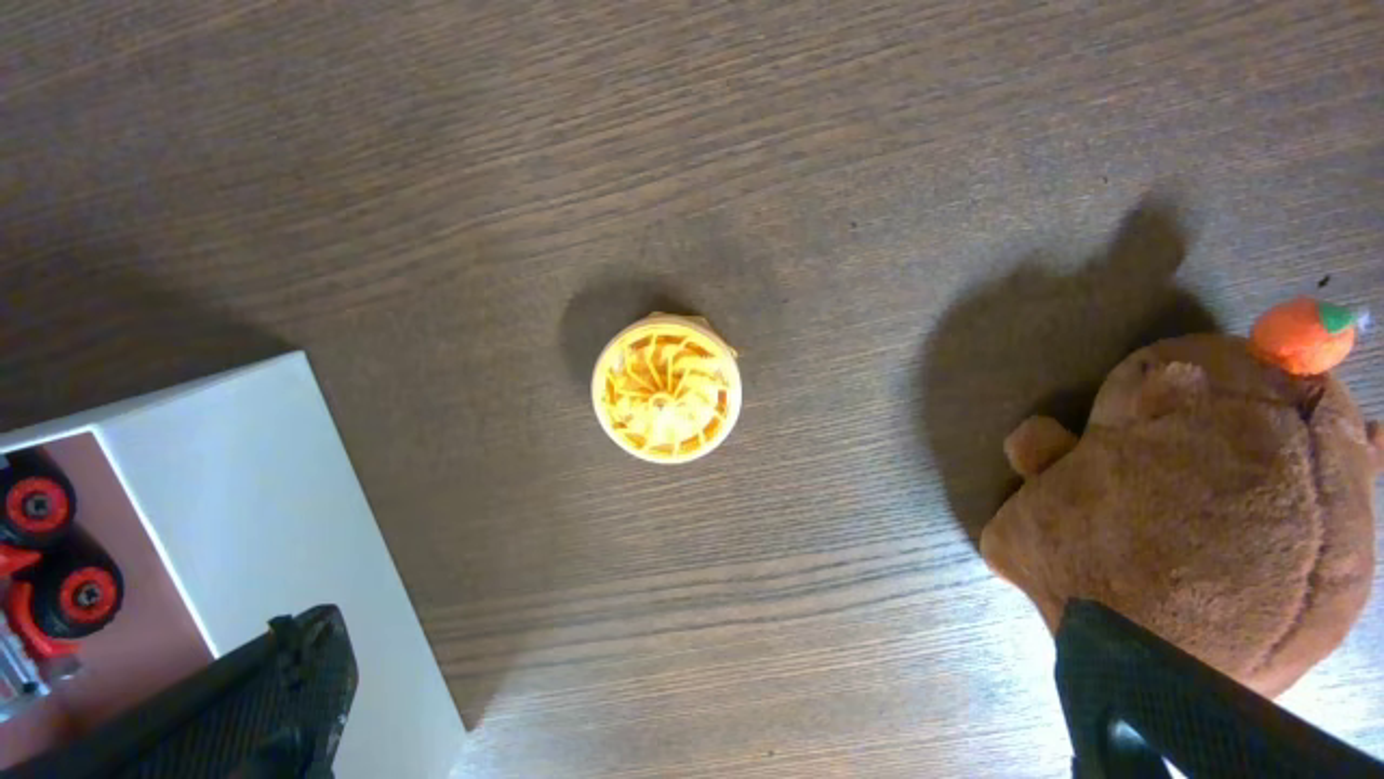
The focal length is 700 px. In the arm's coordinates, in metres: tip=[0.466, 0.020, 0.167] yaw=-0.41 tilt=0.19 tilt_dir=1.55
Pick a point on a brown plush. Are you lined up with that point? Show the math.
Brown plush: at (1190, 518)
Spot straight below the gripper: (720, 379)
Offset right in the image ≈ 0.130 m
Offset up in the image ≈ -0.024 m
Image right, in the arm's axes = (cos(yaw), sin(yaw)) = (cos(-0.41), sin(-0.41)) = (0.917, -0.399)
Image up, in the arm's axes = (-sin(yaw), cos(yaw)) = (0.399, 0.917)
Move = offset right * image right + offset up * image up = 0.130 * (0.917, -0.399) + (-0.024) * (0.399, 0.917) = (0.110, -0.074) m
New position = tip + move = (0.466, 0.020) + (0.110, -0.074) = (0.576, -0.054) m
Length of the move = sqrt(0.110^2 + (-0.074)^2) = 0.133 m
Lined up (within 0.02 m)? 0.133 >= 0.02, so no
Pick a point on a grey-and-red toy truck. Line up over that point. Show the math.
Grey-and-red toy truck: at (65, 593)
Spot straight below the gripper: (720, 379)
Offset right in the image ≈ -0.268 m
Offset up in the image ≈ -0.096 m
Image right, in the arm's axes = (cos(yaw), sin(yaw)) = (cos(-0.41), sin(-0.41)) = (0.917, -0.399)
Image up, in the arm's axes = (-sin(yaw), cos(yaw)) = (0.399, 0.917)
Move = offset right * image right + offset up * image up = -0.268 * (0.917, -0.399) + (-0.096) * (0.399, 0.917) = (-0.284, 0.019) m
New position = tip + move = (0.466, 0.020) + (-0.284, 0.019) = (0.182, 0.039) m
Length of the move = sqrt((-0.284)^2 + 0.019^2) = 0.285 m
Lined up before moving (within 0.02 m)? 0.285 >= 0.02, so no
